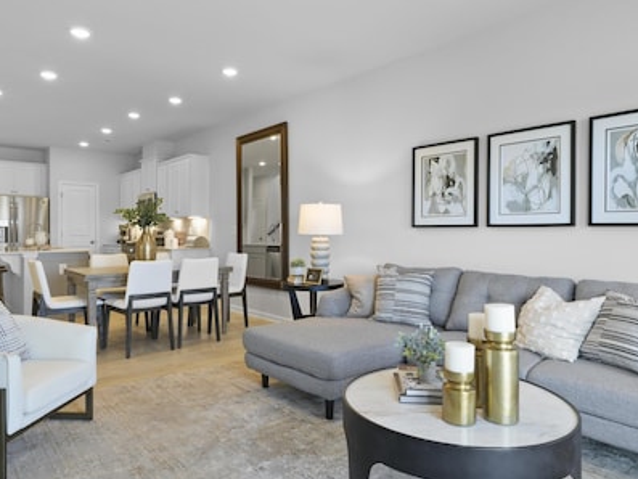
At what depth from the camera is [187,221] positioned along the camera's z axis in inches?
310

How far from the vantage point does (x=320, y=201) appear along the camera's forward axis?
547 centimetres

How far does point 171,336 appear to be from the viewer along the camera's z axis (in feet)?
15.2

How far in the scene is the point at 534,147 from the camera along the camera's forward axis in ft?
11.9

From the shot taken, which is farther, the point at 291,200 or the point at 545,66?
the point at 291,200

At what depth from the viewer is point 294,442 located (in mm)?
2689

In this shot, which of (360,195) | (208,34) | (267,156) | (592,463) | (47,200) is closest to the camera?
(592,463)

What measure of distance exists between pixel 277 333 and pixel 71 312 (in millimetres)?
2565

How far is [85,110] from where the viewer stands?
6207mm

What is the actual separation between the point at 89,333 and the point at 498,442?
227 centimetres

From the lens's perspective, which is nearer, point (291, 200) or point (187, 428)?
point (187, 428)

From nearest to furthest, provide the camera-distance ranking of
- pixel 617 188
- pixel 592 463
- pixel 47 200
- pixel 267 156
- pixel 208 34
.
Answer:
pixel 592 463 → pixel 617 188 → pixel 208 34 → pixel 267 156 → pixel 47 200

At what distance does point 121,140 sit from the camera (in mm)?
8208

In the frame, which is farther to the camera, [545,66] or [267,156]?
[267,156]

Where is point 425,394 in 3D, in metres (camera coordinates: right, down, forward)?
(0.43, 0.64, 2.03)

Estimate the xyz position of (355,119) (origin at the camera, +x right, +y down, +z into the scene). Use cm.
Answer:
(38, -124, 503)

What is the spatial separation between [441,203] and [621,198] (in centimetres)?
138

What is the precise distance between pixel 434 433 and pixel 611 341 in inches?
55.7

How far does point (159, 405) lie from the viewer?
322cm

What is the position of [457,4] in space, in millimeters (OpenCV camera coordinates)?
(973, -1663, 3451)

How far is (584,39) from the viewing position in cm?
336

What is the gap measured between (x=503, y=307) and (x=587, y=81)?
7.70ft

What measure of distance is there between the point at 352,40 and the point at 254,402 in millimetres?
2961
